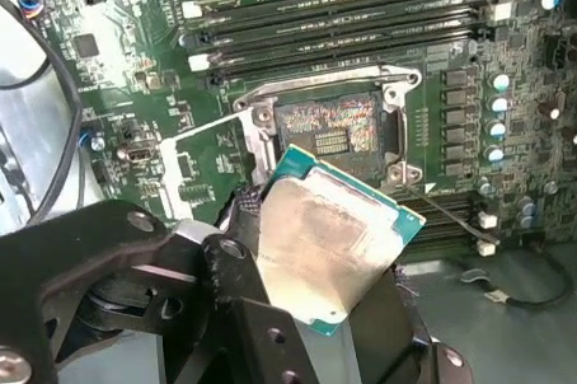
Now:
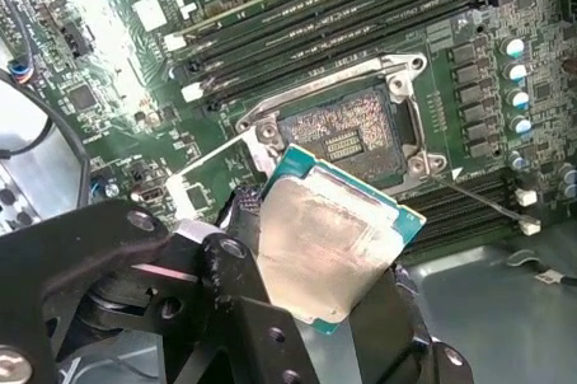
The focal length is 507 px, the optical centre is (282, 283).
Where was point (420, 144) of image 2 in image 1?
[401, 154]
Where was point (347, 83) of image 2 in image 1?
[346, 83]
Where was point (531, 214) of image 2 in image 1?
[491, 236]
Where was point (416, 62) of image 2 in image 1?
[411, 77]
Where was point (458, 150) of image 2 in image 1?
[434, 166]
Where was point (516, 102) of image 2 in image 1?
[493, 132]
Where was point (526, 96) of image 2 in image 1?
[503, 128]
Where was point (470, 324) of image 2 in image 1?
hidden
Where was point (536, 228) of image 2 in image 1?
[492, 250]
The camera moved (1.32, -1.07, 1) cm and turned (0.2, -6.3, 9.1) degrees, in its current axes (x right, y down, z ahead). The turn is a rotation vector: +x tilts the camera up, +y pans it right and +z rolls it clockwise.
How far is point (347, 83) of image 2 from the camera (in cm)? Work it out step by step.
Match in image 1: (346, 83)
Lens distortion: small
Corrected for the turn = (346, 83) rotated by (-0.2, 6.3, -9.1) degrees = (370, 70)
Parallax in x = 370 - 347 = 23 px
Pixels from centre = 370 - 282 = 88 px
Depth = (focal length · move right - pixels from centre · move ahead) / parallax = (507 · 1.32 - 88 · 1) / 23 = (669.24 - 88) / 23 = 581.24 / 23 = 25.3 cm
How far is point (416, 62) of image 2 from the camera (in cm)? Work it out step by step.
Match in image 1: (411, 77)
Lens distortion: small
Corrected for the turn = (411, 77) rotated by (-0.2, 6.3, -9.1) degrees = (436, 50)
Parallax in x = 436 - 416 = 20 px
Pixels from centre = 436 - 282 = 154 px
Depth = (focal length · move right - pixels from centre · move ahead) / parallax = (507 · 1.32 - 154 · 1) / 20 = (669.24 - 154) / 20 = 515.24 / 20 = 25.8 cm
